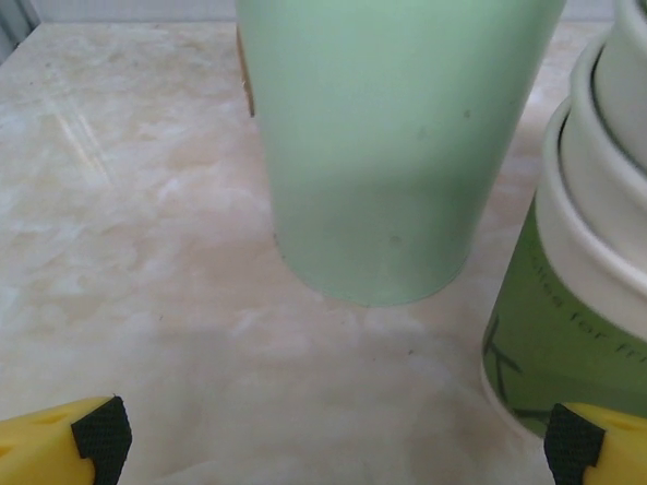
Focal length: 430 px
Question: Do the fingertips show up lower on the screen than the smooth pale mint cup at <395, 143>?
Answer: yes

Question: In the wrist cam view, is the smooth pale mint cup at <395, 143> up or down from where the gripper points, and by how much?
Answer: up: 4.8 centimeters

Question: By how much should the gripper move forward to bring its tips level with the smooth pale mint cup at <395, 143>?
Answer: 6.2 centimeters

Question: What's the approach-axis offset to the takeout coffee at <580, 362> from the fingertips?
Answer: 1.9 centimeters

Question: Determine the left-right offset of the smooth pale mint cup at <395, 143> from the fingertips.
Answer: right: 1.7 centimeters

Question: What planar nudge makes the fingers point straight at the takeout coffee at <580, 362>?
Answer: right: 6.3 centimeters, up: 0.2 centimeters

